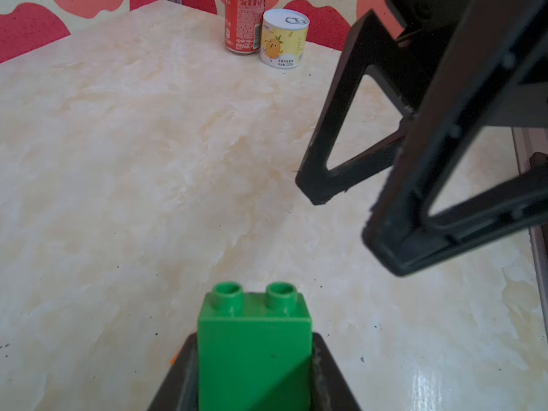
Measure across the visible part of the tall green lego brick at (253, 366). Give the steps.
Physical size ≈ 2.9 cm
Edges: (199, 366), (309, 366)
Size in pixels = 309 - 199 = 110 px
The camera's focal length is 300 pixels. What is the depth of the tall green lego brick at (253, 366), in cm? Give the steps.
Depth = focal length · physical size / size in pixels = 300 · 2.9 / 110 = 7.9 cm
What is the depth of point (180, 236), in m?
0.270
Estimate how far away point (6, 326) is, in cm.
21.1
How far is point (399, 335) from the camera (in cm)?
22.5
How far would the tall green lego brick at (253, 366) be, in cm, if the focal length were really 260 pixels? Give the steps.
Depth = focal length · physical size / size in pixels = 260 · 2.9 / 110 = 6.9 cm
